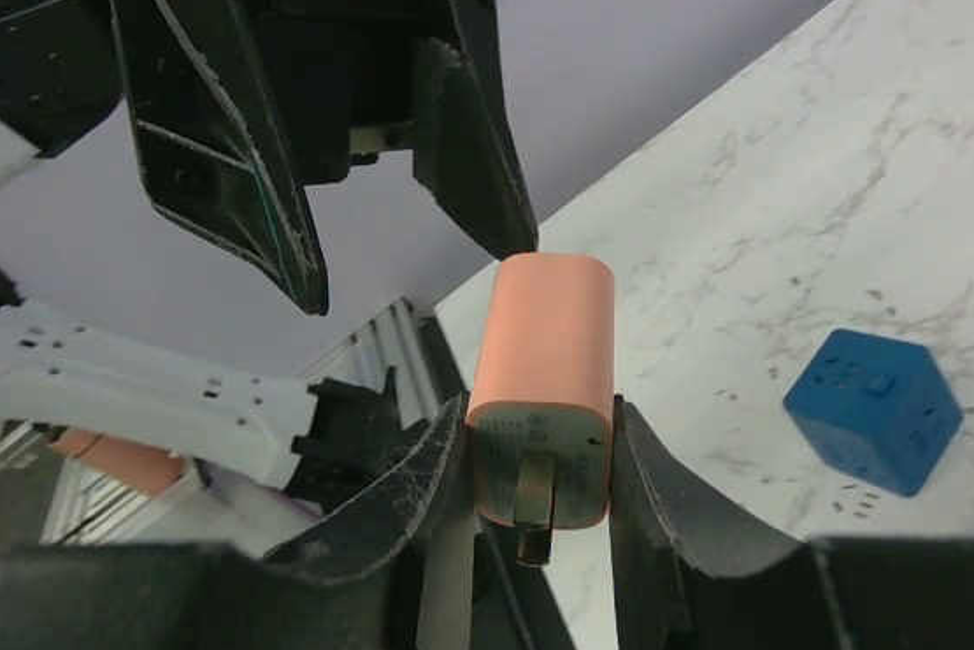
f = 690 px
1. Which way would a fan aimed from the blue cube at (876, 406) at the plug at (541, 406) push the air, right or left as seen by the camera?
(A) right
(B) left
B
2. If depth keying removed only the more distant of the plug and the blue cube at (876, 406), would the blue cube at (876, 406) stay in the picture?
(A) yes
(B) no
B
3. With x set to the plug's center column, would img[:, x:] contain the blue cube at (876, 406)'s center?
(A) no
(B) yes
B
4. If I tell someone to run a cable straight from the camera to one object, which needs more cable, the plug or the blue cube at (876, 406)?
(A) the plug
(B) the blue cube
B
